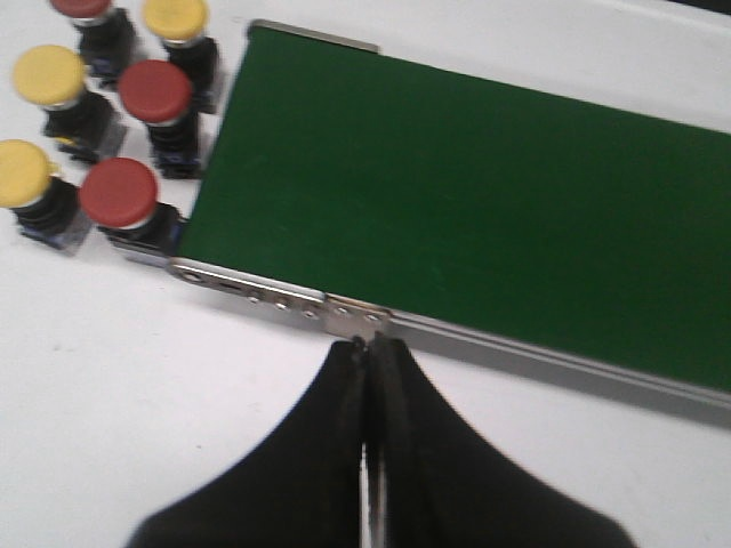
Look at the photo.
**Tell me the distance from the viewpoint to the spot at pixel (711, 45).**
The camera is separated from the spot at pixel (711, 45) by 44.6 cm.

**If I'm looking through this camera, how far away is the spot at pixel (571, 380)?**
The picture puts the spot at pixel (571, 380) at a depth of 34.0 cm.

**Is the separation between the spot at pixel (152, 485) and the camera under 20 cm?**
No.

